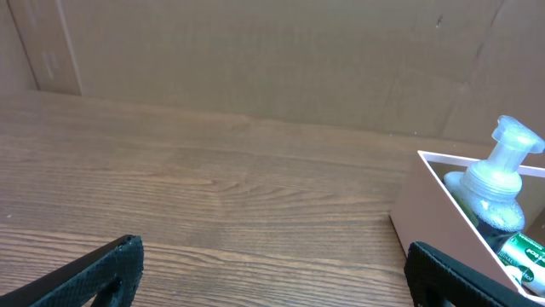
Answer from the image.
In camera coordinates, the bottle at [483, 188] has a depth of 9.7 inches.
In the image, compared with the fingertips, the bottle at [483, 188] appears higher.
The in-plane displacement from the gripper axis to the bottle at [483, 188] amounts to 7.5 inches to the right and 2.5 inches down.
